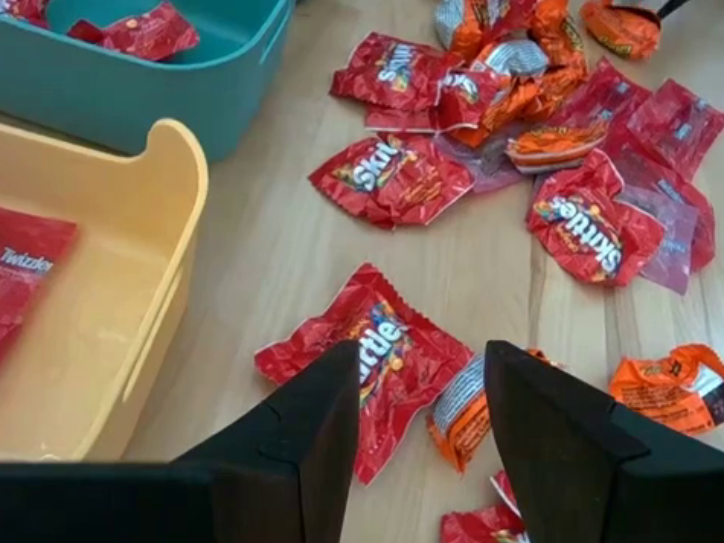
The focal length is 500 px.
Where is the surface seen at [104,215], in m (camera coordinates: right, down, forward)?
(-0.113, -0.024, 0.222)

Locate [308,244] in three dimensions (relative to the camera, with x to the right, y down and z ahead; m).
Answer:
(-0.027, -0.014, 0.260)

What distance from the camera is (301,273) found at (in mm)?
251

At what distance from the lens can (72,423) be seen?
0.19 meters

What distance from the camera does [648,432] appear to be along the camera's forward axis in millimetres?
63

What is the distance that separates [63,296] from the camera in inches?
8.47

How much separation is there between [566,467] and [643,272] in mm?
271

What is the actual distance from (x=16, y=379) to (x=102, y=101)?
118mm

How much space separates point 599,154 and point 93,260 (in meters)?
0.29

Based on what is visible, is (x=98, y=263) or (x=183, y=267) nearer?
(x=183, y=267)

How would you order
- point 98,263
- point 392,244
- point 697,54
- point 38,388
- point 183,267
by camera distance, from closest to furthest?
point 183,267 < point 38,388 < point 98,263 < point 392,244 < point 697,54

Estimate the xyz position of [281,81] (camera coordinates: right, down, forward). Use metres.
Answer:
(-0.051, -0.120, 0.315)

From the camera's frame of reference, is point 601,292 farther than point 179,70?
Yes

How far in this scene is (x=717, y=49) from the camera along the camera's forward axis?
46.4 centimetres

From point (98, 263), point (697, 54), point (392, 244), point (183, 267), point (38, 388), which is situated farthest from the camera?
point (697, 54)

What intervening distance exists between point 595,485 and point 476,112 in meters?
0.27

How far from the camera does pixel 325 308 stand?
9.58 inches

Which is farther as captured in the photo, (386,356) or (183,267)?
(386,356)

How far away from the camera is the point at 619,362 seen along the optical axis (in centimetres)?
26.2

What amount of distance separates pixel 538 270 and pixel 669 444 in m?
0.23

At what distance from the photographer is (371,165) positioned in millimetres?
275

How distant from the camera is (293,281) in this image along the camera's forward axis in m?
0.25

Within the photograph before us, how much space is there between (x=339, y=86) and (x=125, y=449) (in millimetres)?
236
